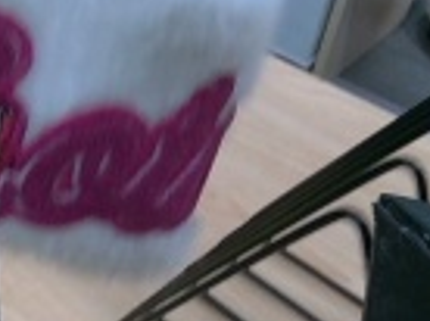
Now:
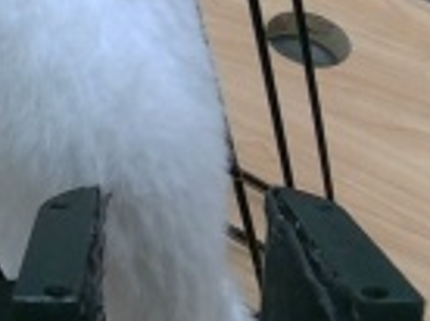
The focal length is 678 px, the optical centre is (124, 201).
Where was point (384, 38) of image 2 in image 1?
out of view
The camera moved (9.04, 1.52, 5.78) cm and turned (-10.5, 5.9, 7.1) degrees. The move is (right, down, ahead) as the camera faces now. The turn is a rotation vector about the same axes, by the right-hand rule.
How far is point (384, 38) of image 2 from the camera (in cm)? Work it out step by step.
Match in image 1: out of view, so can't triangulate
Estimated depth ≈ 39.1 cm
